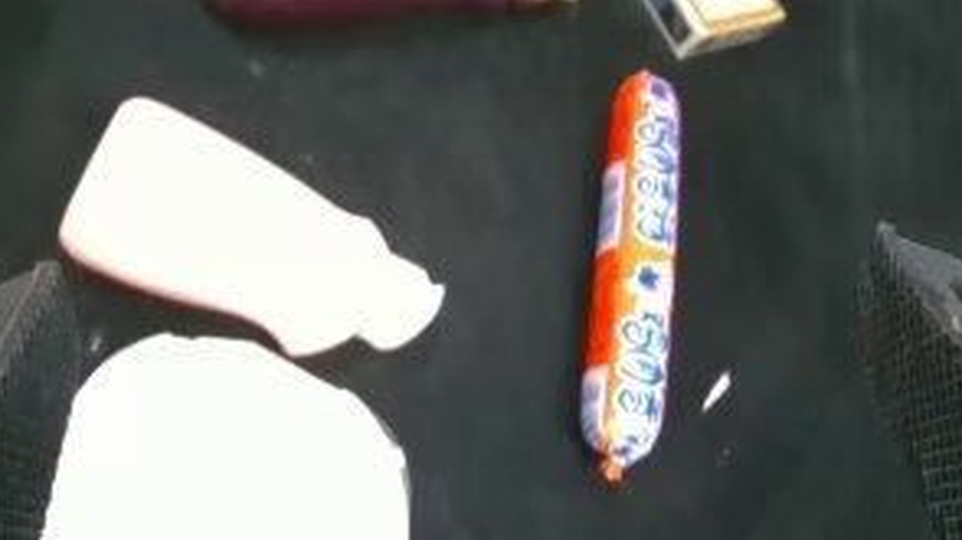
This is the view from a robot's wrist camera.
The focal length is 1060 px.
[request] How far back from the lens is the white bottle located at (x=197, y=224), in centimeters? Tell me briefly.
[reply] The white bottle located at (x=197, y=224) lies at roughly 30.4 centimetres from the camera.
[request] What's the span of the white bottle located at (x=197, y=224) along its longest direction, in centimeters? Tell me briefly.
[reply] Measured along its longest side, the white bottle located at (x=197, y=224) is about 11.1 centimetres.
